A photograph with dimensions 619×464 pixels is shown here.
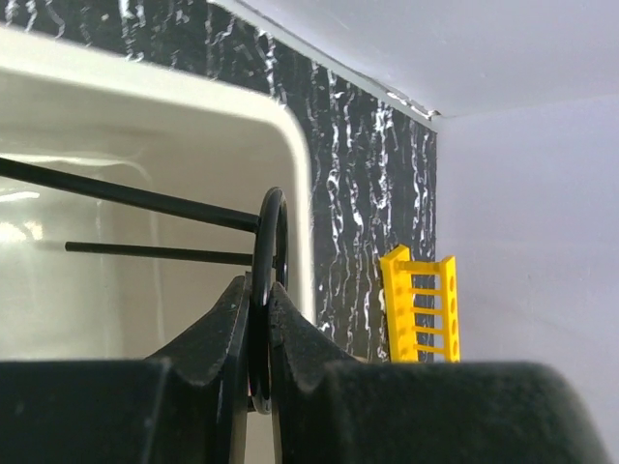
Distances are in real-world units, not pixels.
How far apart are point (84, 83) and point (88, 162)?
12.9 centimetres

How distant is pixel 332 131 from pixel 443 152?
1.378 ft

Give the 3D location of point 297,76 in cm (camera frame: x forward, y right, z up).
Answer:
(44.7, -1.4, 16.5)

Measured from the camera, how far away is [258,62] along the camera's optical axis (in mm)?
395

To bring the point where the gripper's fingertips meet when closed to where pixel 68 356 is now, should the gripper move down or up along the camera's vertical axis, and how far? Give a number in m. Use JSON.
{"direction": "down", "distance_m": 0.057}

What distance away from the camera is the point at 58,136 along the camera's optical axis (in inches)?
6.84

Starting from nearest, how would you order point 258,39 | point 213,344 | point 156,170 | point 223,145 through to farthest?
point 213,344 → point 223,145 → point 156,170 → point 258,39

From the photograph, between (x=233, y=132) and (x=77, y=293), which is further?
(x=77, y=293)

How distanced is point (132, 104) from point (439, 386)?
0.132m

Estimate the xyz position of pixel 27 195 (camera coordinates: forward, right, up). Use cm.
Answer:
(22.1, -16.0, 2.1)

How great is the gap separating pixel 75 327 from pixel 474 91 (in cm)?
68.8

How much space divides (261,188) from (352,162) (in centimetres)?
36.3

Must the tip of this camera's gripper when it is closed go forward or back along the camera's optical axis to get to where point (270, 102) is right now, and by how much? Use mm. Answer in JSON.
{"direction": "forward", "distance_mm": 30}

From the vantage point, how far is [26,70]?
9.7cm

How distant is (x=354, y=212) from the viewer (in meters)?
0.554

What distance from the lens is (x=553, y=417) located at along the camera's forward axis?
0.108ft

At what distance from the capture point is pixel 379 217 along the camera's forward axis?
619 mm

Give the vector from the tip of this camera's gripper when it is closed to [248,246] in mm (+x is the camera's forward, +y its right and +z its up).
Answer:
(78, -15, 11)

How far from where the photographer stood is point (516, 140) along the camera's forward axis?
791 mm

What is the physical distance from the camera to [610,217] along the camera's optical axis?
720 mm

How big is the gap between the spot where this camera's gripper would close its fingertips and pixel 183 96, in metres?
0.070

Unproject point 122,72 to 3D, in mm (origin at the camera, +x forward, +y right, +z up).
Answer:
(119, -56, 48)

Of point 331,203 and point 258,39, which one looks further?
point 331,203

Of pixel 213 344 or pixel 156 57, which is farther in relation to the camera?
pixel 156 57

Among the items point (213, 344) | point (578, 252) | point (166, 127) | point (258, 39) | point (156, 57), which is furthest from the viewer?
point (578, 252)

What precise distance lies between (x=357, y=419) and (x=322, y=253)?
0.459 m

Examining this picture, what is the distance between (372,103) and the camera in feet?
1.977
